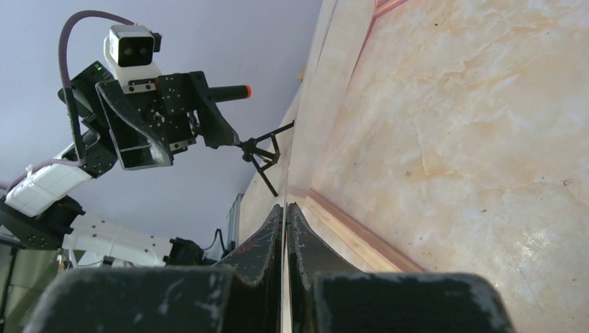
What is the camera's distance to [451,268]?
20.3 centimetres

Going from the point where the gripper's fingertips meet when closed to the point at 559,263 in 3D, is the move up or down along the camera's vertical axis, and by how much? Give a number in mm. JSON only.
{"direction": "down", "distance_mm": 28}

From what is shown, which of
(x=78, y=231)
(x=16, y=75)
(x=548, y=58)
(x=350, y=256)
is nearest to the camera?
(x=548, y=58)

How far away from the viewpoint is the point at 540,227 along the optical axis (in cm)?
16.4

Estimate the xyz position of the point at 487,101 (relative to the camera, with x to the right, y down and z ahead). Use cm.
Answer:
(14.7, -5.1, 22.7)

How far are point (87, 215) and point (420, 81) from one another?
2.108ft

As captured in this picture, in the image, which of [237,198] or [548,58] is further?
[237,198]

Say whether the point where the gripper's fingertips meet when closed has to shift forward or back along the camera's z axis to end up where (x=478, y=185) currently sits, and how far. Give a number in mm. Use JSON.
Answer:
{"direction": "forward", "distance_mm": 58}

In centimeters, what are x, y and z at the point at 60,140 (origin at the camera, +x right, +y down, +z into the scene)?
(-62.2, -7.4, 78.7)

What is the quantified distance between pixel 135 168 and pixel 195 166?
1.897 feet

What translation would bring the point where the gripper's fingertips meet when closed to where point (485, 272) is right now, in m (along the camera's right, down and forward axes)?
(0.121, 0.043, 0.032)

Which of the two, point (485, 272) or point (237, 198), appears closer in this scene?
point (485, 272)

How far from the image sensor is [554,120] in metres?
0.177

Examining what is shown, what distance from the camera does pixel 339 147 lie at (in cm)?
43.3

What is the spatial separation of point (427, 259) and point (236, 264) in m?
0.193

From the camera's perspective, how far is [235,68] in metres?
0.786

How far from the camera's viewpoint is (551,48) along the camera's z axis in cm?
19.7

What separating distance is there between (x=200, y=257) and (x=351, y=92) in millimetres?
498

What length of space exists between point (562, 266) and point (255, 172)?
32.58 inches

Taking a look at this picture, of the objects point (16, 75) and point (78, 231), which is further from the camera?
point (16, 75)

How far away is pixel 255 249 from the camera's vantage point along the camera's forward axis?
0.088 metres

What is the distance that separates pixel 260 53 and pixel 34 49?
523mm

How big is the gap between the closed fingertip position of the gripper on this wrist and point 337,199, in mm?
239

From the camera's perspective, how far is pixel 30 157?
2.608 feet

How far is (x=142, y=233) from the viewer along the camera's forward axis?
640 mm

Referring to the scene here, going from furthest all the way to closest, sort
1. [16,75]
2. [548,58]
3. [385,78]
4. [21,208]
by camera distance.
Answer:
[16,75] → [21,208] → [385,78] → [548,58]

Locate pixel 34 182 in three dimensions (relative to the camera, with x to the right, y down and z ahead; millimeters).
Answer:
(-420, 22, 478)
